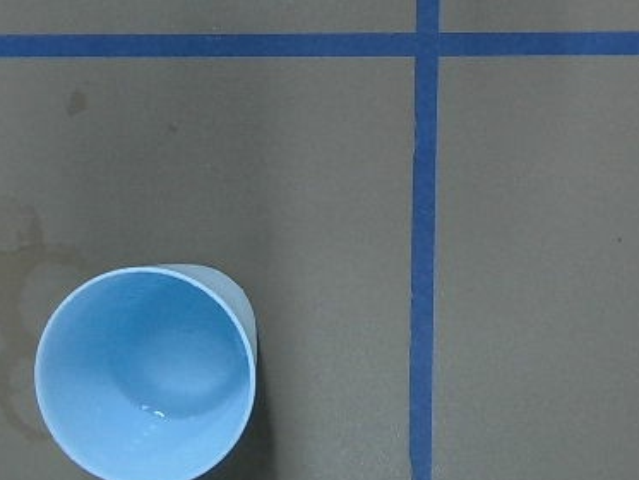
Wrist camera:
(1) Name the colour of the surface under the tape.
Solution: Grey-brown
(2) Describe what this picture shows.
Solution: A light blue cup, seen from above, stands on a stained grey-brown surface marked with crossing strips of blue tape.
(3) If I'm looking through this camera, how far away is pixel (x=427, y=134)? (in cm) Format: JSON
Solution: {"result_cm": 34.4}
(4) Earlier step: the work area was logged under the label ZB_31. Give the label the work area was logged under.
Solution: ZB_31
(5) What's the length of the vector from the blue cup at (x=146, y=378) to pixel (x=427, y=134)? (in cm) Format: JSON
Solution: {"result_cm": 16.2}
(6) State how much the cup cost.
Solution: Can't tell from the photo
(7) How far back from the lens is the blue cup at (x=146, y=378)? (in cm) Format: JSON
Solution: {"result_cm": 34.6}
